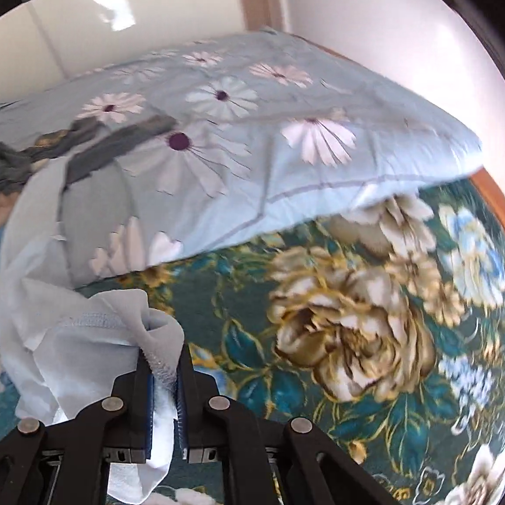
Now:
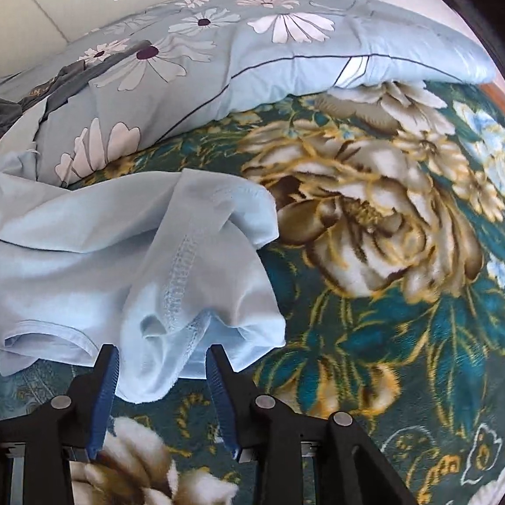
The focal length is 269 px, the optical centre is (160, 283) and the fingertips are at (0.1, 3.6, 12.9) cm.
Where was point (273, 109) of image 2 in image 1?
[294, 233]
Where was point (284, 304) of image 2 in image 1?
[297, 409]
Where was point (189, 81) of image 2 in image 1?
[229, 199]
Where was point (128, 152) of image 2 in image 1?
[167, 260]
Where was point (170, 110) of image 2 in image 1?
[210, 228]
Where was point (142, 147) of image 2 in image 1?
[180, 257]
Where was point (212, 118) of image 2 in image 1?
[245, 239]
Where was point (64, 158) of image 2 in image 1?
[99, 253]
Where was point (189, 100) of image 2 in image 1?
[228, 220]
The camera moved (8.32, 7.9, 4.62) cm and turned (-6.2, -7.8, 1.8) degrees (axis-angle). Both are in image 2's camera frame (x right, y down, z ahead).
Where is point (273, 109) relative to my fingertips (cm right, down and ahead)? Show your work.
Same point in image 1: (294, 233)
Lens distortion: too large to triangulate
Depth ≈ 21.5 cm
Right of the camera ≈ 11.5 cm
Down from the camera ≈ -17.8 cm
Offset = (right, down, depth) - fingertips = (11.5, -17.8, 21.5) - (0.1, 3.6, 12.9) = (11.4, -21.4, 8.6) cm
Would the fingertips close on that exact spot? no
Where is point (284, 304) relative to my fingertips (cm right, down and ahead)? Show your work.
Same point in image 1: (297, 409)
Lens distortion: too large to triangulate
Depth ≈ 15.4 cm
Right of the camera ≈ 7.7 cm
Down from the camera ≈ 1.3 cm
Offset = (right, down, depth) - fingertips = (7.7, 1.3, 15.4) - (0.1, 3.6, 12.9) = (7.6, -2.3, 2.5) cm
Would the fingertips close on that exact spot? no
